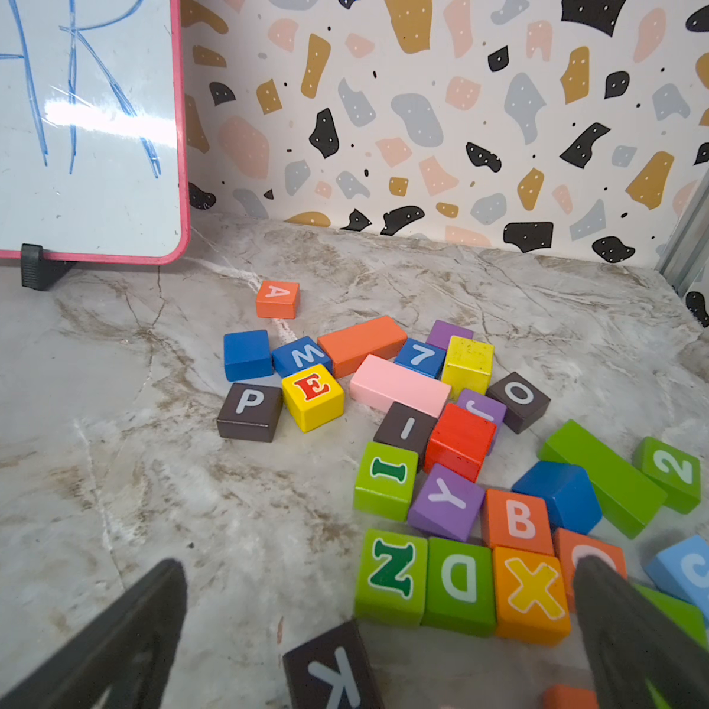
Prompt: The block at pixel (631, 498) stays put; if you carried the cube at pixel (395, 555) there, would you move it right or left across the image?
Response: right

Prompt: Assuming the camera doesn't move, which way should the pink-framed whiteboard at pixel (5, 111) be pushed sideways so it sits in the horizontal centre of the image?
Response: right

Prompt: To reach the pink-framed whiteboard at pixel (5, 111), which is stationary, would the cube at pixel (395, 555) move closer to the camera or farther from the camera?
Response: farther

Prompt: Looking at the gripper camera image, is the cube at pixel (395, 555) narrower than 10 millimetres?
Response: no

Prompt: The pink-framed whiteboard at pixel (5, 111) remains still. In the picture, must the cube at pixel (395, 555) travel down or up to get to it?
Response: up

